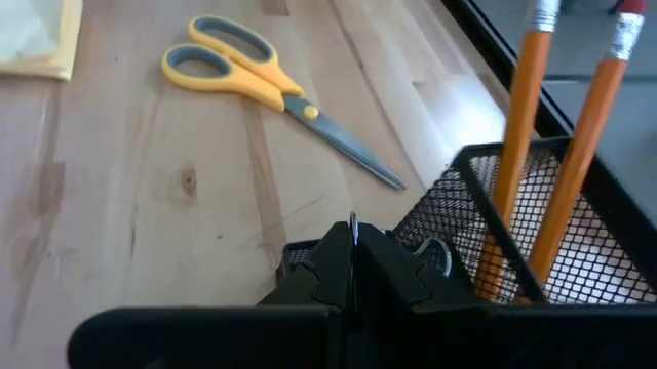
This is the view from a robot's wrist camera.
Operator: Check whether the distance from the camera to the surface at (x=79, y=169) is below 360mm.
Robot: yes
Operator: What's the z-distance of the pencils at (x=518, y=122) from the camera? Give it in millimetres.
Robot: 110
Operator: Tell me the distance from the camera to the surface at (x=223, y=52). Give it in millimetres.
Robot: 239
